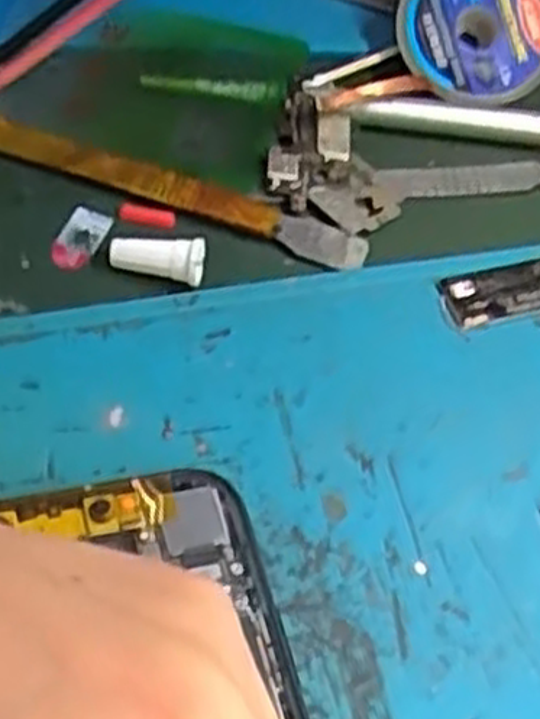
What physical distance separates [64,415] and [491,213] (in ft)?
0.427

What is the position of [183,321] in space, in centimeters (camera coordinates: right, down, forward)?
(-2.1, -0.9, 25.0)

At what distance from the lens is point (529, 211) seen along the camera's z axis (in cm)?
29.0

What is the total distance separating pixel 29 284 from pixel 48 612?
5.24 inches

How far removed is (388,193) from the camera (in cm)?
28.5

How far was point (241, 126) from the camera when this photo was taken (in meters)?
0.286

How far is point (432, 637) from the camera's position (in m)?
0.214

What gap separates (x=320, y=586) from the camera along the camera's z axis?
0.711 ft

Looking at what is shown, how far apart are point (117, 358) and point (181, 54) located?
0.103m

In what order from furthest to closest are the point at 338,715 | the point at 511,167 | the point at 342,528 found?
1. the point at 511,167
2. the point at 342,528
3. the point at 338,715

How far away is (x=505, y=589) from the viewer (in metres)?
0.222

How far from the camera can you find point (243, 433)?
0.770 ft

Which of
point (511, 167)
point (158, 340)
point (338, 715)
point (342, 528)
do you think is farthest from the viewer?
point (511, 167)

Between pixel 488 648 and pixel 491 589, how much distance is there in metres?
0.014

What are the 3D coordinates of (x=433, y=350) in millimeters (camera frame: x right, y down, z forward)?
(39, -2, 256)

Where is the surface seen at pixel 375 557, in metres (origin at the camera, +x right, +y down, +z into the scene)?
(0.023, 0.042, 0.222)

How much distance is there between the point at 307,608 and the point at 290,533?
0.018 meters

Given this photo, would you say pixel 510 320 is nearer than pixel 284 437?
No

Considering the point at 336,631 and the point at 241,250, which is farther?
the point at 241,250

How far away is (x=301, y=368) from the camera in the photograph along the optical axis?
0.246m

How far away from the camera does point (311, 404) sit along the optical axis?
0.242 m

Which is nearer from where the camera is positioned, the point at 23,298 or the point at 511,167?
the point at 23,298

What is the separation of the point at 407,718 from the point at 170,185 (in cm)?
14.4
